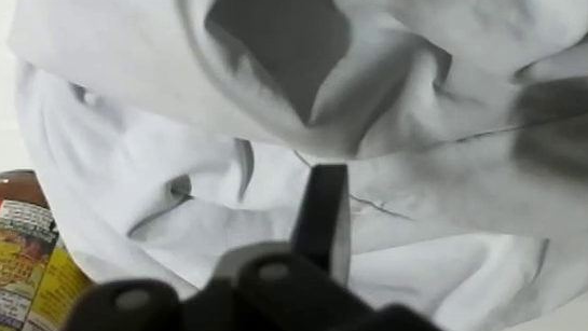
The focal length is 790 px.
Question: Locate the cloth with one point.
Answer: (455, 2)

Question: Let me know the depth of the point at (136, 223). Tell me briefly.
Answer: Roughly 31.5 cm from the viewpoint.

Question: Estimate how far the point at (404, 221) lies from the point at (38, 116) in the physical scene. Tell me briefly.
Answer: About 14.3 cm, straight-line.

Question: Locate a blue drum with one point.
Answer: This photo doesn't show any blue drum.

